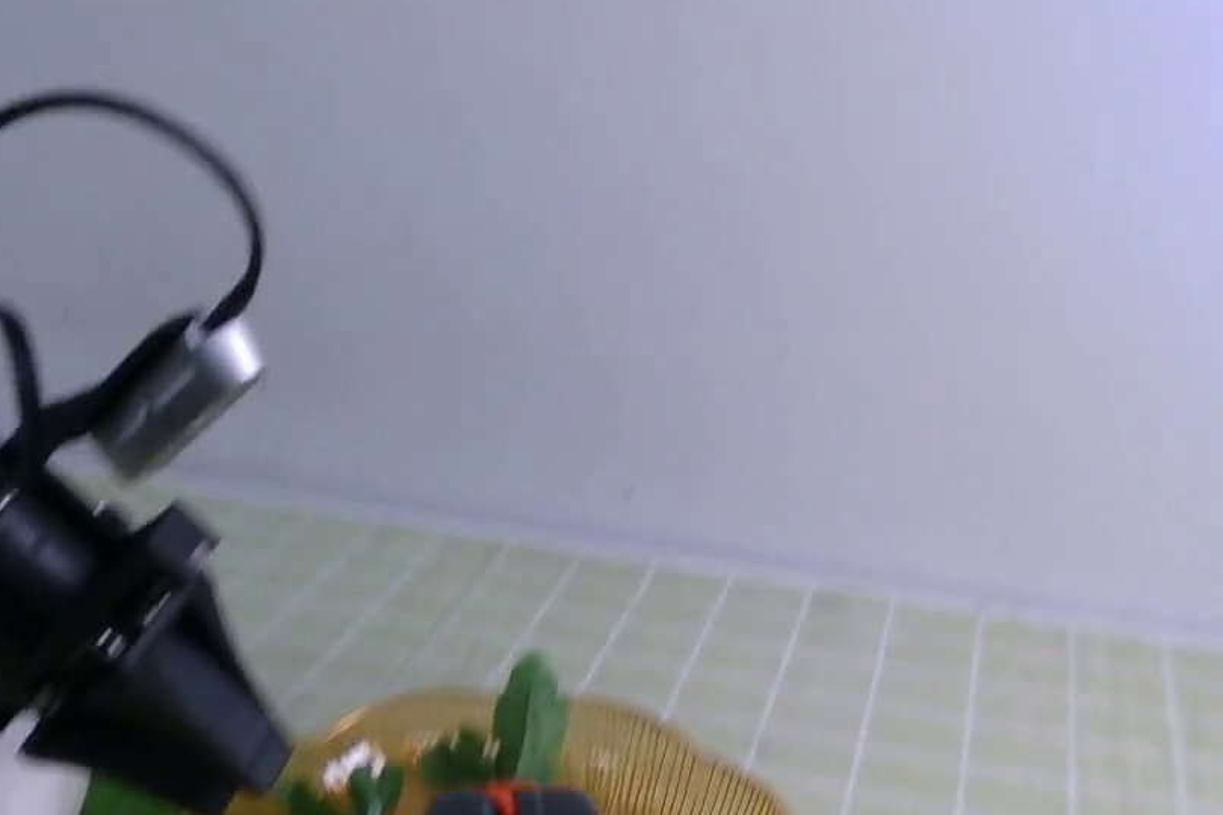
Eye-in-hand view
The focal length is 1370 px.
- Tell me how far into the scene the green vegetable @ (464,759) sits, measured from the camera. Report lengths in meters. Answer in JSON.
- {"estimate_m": 0.615}
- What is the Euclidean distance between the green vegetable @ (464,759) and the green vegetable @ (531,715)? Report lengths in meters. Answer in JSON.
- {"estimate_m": 0.036}
